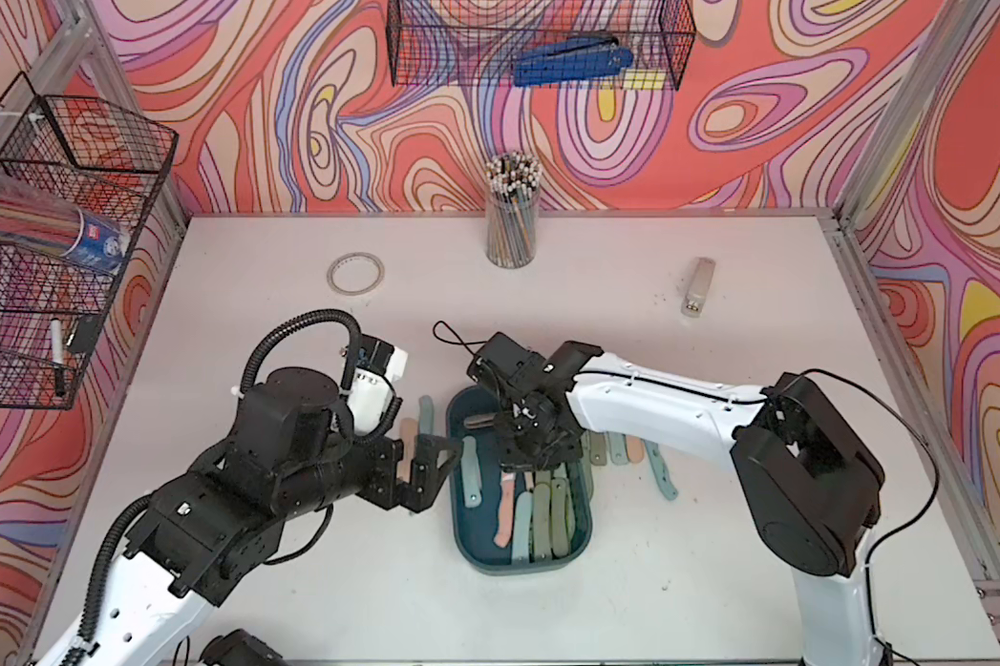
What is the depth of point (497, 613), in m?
0.822
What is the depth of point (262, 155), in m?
1.170
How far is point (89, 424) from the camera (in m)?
0.996
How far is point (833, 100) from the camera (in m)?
1.108
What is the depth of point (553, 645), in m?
0.803
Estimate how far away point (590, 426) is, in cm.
65.7
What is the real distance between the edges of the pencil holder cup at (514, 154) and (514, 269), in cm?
19.7
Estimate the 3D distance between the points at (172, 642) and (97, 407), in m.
0.655
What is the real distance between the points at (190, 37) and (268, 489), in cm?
74.9
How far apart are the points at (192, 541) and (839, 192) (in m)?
1.188
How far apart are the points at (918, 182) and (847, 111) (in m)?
0.154
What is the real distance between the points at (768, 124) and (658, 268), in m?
0.292
